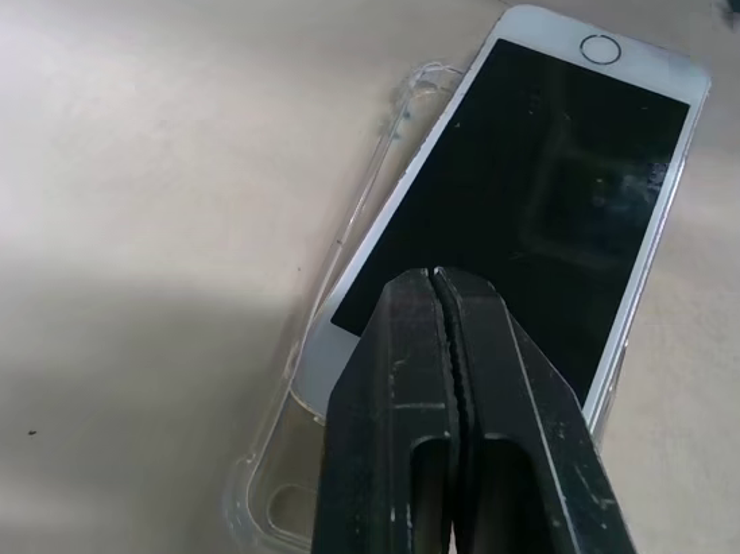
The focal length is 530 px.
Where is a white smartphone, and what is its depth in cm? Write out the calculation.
Position in the image: (491, 213)
Edge pixels: (390, 198), (643, 282)
Apparent span = √((643 − 390)² + (282 − 198)²) = 267 px
True span ≈ 5.5 cm
Depth = focal length × true span ÷ apparent span = 530 × 5.5 ÷ 267 = 10.9 cm
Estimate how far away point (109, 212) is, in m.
0.12
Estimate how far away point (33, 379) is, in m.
0.10
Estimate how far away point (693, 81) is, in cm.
13.4
